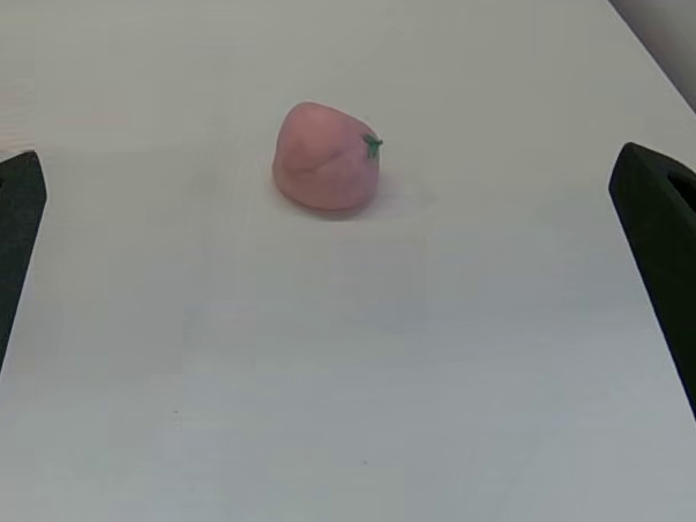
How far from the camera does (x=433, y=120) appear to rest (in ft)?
1.538

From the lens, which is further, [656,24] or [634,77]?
[656,24]

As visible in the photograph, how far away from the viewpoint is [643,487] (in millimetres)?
292

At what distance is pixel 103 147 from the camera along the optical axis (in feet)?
1.423

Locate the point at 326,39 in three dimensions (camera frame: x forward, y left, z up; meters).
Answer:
(0.544, 0.017, 0.164)

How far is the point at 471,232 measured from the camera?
39.1 centimetres

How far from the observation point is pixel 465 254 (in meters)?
0.379

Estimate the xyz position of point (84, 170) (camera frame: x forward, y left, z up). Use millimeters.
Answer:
(415, 153, 52)

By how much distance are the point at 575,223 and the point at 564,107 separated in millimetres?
115

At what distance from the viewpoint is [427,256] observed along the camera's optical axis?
37.6cm

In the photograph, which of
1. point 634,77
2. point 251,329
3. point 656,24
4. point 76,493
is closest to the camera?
point 76,493

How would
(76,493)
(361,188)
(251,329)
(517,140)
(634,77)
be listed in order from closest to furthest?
(76,493), (251,329), (361,188), (517,140), (634,77)

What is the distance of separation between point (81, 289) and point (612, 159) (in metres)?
0.304

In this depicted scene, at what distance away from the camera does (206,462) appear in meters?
0.286

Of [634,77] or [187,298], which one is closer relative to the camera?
[187,298]

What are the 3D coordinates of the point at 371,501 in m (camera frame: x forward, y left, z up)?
(0.280, -0.007, -0.087)

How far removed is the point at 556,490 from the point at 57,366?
0.673 feet

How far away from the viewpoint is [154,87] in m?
0.486

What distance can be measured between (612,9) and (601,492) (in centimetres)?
43.1

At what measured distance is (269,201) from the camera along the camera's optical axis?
1.318 ft

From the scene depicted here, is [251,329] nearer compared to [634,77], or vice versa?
[251,329]

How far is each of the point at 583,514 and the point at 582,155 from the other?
0.230 metres

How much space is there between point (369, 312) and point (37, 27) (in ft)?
1.255
